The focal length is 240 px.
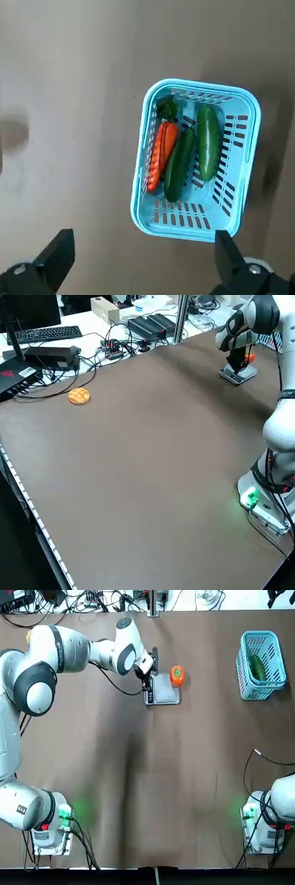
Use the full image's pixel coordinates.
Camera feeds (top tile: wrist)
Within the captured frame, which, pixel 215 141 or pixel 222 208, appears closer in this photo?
pixel 222 208

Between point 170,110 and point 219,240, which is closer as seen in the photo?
point 219,240

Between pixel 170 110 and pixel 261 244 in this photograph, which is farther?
pixel 261 244

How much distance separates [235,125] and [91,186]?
0.354 metres

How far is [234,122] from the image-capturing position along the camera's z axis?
0.470m

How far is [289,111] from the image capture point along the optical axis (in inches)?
21.02

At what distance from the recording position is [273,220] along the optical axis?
572mm

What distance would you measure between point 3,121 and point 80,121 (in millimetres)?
179

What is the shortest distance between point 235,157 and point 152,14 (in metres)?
0.353

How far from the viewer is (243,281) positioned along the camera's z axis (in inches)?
3.48

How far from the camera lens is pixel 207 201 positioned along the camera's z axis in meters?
0.548

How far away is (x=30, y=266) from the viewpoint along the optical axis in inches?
4.00

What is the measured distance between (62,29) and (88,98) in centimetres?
15.7

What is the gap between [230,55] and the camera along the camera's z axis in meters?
0.521

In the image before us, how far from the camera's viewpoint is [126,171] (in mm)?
568

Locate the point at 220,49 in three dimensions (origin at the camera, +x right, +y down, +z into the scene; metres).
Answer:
(0.164, -0.218, 0.520)

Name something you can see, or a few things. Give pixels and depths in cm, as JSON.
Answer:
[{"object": "orange-red carrot", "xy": [160, 153], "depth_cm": 51.9}, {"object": "light-blue shopping basket", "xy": [183, 217], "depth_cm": 48.2}]

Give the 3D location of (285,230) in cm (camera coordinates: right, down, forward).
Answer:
(34.6, 20.7, 57.5)
